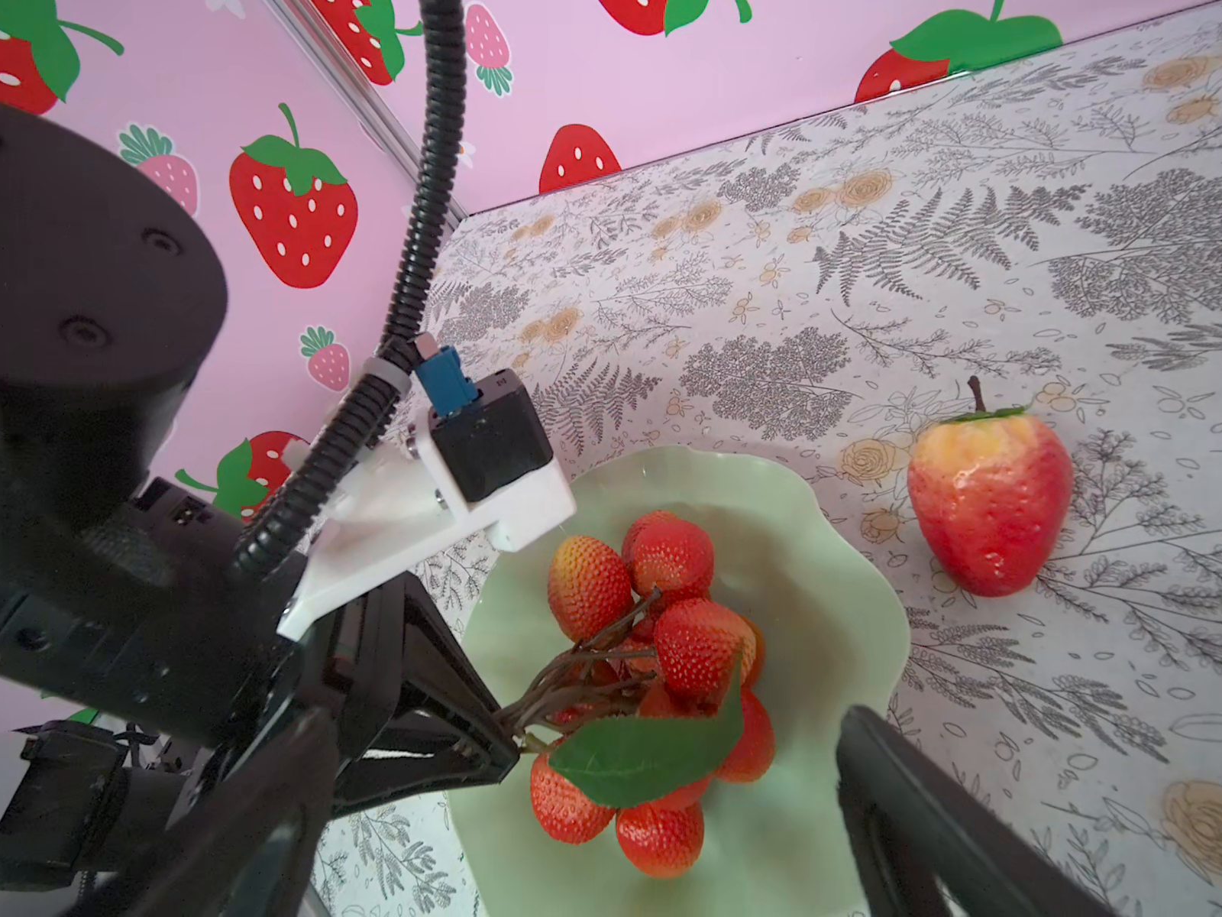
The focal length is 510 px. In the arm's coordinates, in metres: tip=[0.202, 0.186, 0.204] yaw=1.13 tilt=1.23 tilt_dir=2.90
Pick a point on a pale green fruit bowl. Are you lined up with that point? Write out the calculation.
Pale green fruit bowl: at (776, 867)
Spot straight below the gripper: (780, 827)
Error right in the picture ~ -0.003 m
Error up in the picture ~ -0.012 m
Picture right, in the arm's axes = (cos(yaw), sin(yaw)) = (cos(1.13), sin(1.13)) = (0.427, 0.904)
Picture up, in the arm's axes = (-sin(yaw), cos(yaw)) = (-0.904, 0.427)
Move = error right * picture right + error up * picture up = -0.003 * (0.427, 0.904) + (-0.012) * (-0.904, 0.427) = (0.010, -0.008) m
Target = tip + move = (0.202, 0.186) + (0.010, -0.008) = (0.212, 0.178) m
Distance to move = sqrt(0.010**2 + (-0.008)**2) = 0.013 m
Lined up (within 0.02 m)? 0.013 < 0.02, so yes
